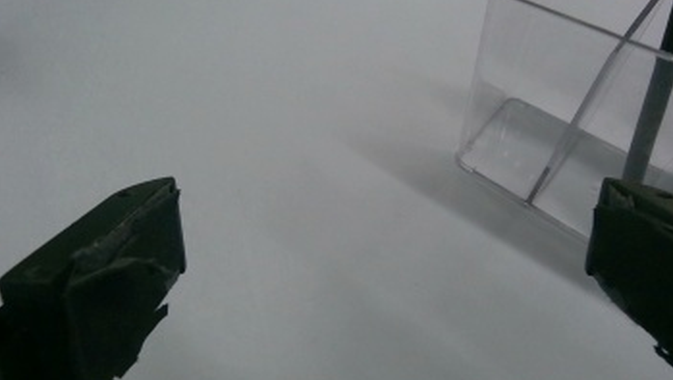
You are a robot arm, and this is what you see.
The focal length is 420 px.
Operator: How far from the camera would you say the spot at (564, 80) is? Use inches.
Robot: approx. 5.4 in
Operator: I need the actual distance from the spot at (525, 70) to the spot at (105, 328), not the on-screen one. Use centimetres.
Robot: approx. 14.5 cm
